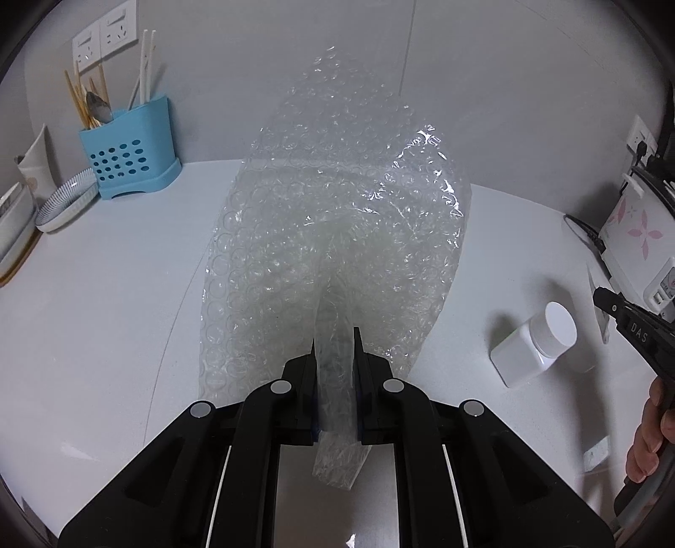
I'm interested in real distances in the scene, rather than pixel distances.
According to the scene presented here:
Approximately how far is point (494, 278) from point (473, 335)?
8.4cm

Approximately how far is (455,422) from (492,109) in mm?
397

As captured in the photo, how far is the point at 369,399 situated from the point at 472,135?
38.8cm

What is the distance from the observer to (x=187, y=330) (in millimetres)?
178

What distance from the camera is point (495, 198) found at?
352 mm

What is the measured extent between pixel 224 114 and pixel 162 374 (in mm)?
335

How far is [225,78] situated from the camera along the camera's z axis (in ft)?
0.815

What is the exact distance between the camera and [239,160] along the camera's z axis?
0.350 m

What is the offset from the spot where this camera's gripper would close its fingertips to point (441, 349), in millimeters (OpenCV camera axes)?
(83, 21, 54)

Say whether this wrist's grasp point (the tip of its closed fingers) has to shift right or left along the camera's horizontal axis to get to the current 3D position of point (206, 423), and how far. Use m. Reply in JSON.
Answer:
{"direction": "left", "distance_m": 0.037}

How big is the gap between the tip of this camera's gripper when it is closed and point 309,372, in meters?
0.045

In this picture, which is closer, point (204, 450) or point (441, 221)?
point (204, 450)

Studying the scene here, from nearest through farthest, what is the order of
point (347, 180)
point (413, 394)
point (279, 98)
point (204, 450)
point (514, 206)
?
point (204, 450) → point (413, 394) → point (347, 180) → point (279, 98) → point (514, 206)

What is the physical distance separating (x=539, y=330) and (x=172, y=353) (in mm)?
263

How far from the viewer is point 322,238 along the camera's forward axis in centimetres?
16.4

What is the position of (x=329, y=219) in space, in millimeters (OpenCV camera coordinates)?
(-4, -39, 172)

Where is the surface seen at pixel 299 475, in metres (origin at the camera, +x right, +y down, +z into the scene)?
(-0.022, 0.120, 0.123)

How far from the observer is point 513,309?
0.704ft

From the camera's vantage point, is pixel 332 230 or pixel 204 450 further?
pixel 332 230

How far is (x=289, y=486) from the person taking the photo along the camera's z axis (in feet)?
0.385

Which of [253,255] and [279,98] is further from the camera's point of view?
[279,98]

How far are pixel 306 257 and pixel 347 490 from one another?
14.8cm

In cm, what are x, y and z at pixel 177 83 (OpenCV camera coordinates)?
(-22.4, -27.7, 23.9)

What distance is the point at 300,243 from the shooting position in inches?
6.39

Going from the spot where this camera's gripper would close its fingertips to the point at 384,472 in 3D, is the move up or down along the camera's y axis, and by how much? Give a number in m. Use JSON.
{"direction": "down", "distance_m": 0.087}

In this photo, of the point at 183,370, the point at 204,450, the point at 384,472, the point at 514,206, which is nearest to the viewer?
the point at 204,450

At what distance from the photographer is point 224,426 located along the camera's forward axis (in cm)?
6.5
